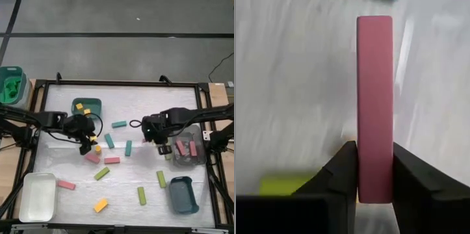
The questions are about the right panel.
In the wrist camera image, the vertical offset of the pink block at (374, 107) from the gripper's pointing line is 30 mm up.
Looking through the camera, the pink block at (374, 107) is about 83 mm away.
